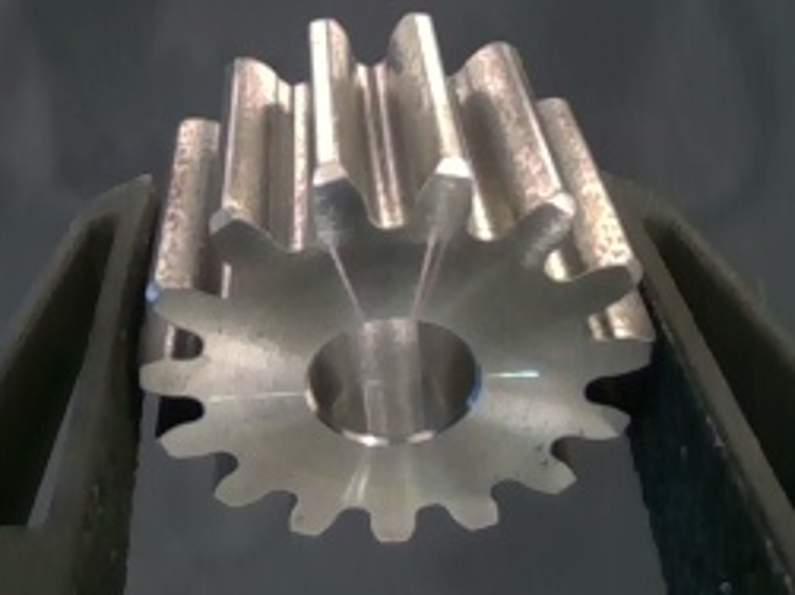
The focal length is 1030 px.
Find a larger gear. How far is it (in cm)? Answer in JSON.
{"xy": [397, 270], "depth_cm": 9.2}
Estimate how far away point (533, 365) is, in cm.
9.8
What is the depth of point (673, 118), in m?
0.20
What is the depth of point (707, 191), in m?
0.21
